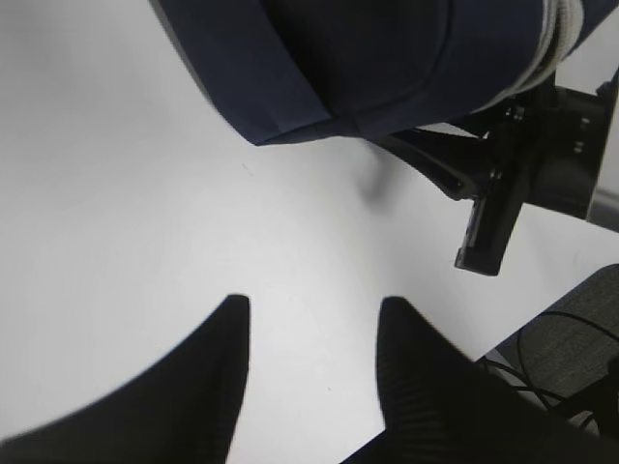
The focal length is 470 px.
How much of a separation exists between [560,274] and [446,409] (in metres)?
0.39

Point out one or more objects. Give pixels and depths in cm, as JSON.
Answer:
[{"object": "grey carpeted floor", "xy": [570, 333], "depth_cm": 145.8}]

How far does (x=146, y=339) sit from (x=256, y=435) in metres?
0.11

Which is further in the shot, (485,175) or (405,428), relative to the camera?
(485,175)

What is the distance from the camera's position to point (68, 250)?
29.4cm

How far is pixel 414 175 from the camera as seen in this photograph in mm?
356

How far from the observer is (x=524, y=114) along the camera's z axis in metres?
0.23

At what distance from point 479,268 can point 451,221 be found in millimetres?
121

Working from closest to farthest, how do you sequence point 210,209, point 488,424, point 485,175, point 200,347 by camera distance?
point 488,424
point 200,347
point 485,175
point 210,209

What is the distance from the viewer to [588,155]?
21.7 cm

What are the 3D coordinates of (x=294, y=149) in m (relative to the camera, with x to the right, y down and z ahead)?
(-0.010, -0.046, 0.327)

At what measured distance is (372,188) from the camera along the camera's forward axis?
347mm

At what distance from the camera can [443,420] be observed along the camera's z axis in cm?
7.2

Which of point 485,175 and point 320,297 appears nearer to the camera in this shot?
point 485,175

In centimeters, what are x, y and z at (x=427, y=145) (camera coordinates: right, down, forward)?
(6.2, -3.7, 24.9)

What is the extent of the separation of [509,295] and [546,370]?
1.26m

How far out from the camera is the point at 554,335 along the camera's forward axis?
1444mm

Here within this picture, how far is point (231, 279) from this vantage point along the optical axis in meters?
0.33
